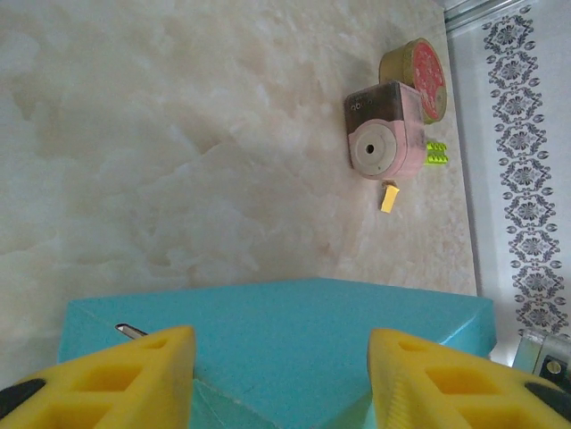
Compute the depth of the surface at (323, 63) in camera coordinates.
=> Approximately 13.1 inches.
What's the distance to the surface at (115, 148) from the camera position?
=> It's 7.6 inches away.
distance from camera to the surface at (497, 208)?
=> 24.1 inches or so.
